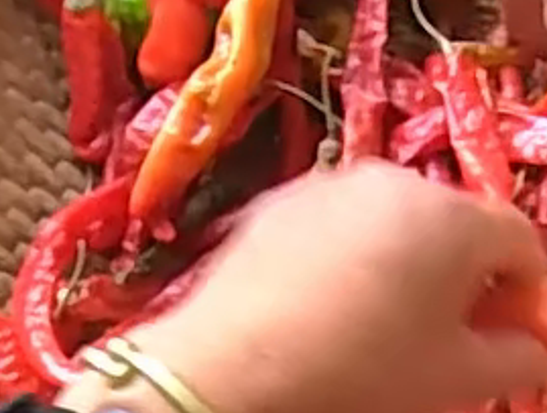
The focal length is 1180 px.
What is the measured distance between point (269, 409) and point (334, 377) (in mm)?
20

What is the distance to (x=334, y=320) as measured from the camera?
0.30m

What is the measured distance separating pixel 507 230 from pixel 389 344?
55 millimetres

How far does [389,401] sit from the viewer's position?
1.011 ft

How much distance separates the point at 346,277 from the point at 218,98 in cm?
16.9

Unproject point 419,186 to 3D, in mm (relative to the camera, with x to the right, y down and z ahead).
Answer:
(40, -6, 325)

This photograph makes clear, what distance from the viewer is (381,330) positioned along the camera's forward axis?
0.31 meters

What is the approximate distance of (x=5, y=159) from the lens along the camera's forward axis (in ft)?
1.58

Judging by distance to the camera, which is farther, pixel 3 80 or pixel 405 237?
pixel 3 80

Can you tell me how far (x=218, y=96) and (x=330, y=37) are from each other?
0.08 m

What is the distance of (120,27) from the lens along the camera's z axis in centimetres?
50.3

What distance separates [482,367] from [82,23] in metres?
0.24

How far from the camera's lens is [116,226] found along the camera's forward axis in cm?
48.4

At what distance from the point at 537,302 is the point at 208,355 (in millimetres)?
115

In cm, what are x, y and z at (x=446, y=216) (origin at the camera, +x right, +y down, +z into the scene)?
(4.7, 0.3, 31.7)

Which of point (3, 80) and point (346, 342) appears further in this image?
point (3, 80)

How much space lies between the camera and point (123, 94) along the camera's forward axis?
0.50 metres

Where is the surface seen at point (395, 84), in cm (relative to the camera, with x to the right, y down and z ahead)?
(5.1, -5.1, 49.7)

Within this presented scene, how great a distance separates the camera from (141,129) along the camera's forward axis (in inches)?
18.68

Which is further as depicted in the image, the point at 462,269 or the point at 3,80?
the point at 3,80

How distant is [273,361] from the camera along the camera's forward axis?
0.29m
